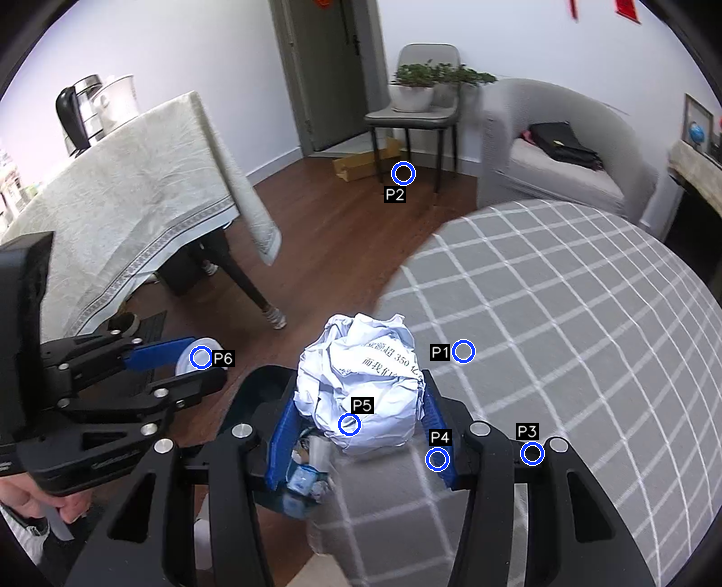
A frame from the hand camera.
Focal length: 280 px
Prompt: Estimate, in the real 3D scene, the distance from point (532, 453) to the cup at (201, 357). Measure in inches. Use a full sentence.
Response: From point (532, 453) to the cup at (201, 357) it is 7.8 inches.

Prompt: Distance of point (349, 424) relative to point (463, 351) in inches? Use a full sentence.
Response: From point (463, 351) to point (349, 424) it is 3.6 inches.

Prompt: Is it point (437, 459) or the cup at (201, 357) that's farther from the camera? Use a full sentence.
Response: Looking at point (437, 459) and the cup at (201, 357), the one further back is the cup at (201, 357).

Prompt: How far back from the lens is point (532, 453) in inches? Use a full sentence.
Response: The depth of point (532, 453) is 2.5 inches.

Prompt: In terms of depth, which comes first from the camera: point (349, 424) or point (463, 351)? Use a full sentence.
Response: In the depth comparison of point (349, 424) and point (463, 351), the closer one is point (349, 424).

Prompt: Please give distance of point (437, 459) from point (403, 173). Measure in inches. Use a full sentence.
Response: Going straight from point (437, 459) to point (403, 173) covers 67.4 inches.

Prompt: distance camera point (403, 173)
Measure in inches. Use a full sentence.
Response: Along the camera's viewing axis, point (403, 173) is 60.8 inches out.

